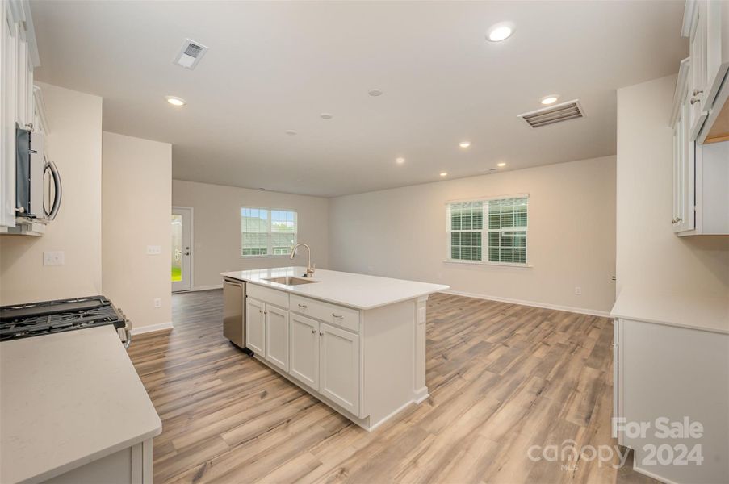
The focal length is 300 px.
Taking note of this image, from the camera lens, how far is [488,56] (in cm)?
215

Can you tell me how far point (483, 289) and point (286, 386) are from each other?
479 cm

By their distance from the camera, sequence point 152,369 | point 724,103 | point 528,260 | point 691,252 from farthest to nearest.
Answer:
1. point 528,260
2. point 152,369
3. point 691,252
4. point 724,103

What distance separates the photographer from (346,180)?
6812 mm

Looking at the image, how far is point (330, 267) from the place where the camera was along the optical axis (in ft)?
32.4

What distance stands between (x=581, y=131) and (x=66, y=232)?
18.1 feet

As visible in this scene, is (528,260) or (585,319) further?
(528,260)

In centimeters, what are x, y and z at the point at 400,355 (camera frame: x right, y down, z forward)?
(28, 87, 228)

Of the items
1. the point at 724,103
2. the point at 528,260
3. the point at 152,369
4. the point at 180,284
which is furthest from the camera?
the point at 180,284

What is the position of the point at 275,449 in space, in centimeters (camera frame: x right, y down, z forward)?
(-56, 130, 186)

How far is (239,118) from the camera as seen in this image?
3.27 metres

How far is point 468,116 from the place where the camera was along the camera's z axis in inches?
126

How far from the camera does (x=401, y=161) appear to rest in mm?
5145

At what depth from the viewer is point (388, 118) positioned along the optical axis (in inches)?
128

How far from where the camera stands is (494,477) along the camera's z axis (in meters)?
1.66

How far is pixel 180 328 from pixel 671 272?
17.8 feet

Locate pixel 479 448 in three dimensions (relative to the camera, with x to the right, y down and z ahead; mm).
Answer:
(730, 1309, 1883)

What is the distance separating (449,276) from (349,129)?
4373 millimetres

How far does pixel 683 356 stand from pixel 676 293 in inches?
40.2

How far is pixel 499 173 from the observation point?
5918 mm

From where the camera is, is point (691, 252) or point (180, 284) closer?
point (691, 252)

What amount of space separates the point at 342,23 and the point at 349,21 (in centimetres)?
5

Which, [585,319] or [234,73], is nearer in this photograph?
[234,73]
